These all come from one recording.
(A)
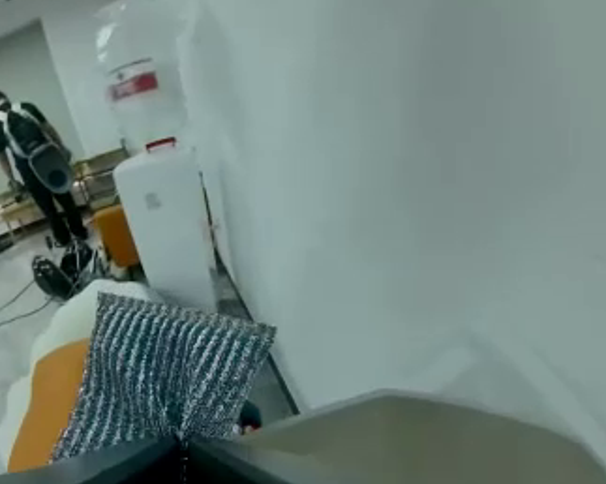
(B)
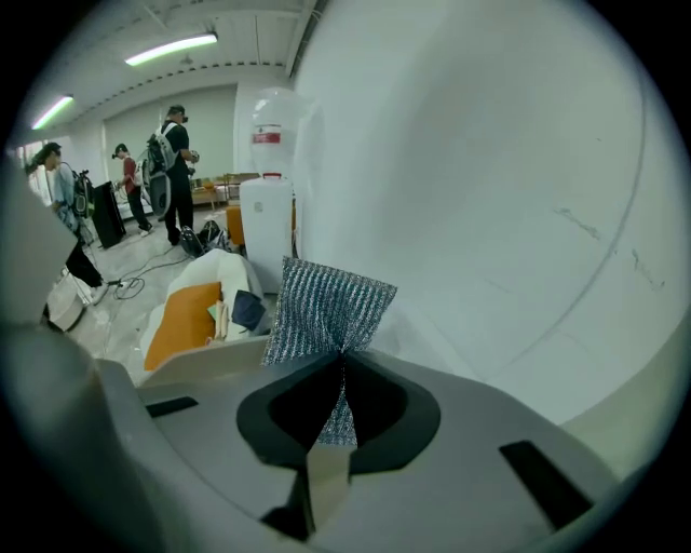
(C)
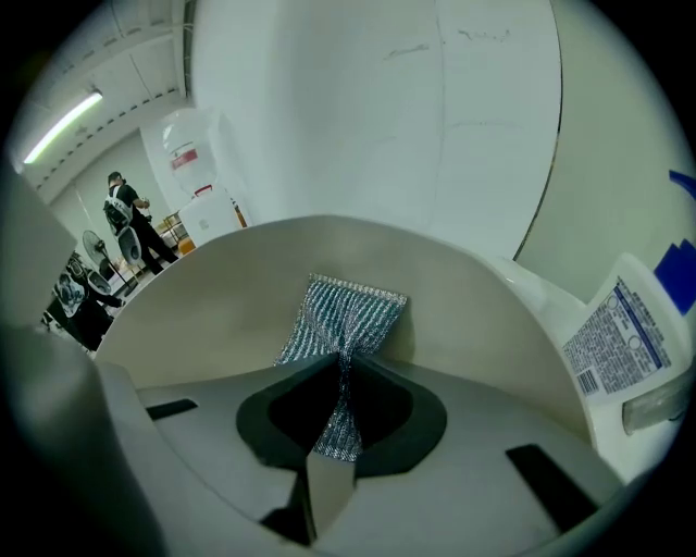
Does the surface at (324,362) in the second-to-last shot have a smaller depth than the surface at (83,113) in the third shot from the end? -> yep
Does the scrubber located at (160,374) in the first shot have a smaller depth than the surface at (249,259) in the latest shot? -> yep
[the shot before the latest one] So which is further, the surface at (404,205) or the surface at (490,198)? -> the surface at (404,205)
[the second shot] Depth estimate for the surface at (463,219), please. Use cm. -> 15.8 centimetres
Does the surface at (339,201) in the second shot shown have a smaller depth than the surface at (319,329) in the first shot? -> yep
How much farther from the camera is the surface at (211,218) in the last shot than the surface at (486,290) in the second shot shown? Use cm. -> 60.8 centimetres
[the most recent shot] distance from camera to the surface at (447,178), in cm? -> 13.1 centimetres
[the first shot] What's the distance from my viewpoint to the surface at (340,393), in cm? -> 58.6 centimetres
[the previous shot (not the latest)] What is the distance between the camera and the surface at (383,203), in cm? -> 29.1 centimetres
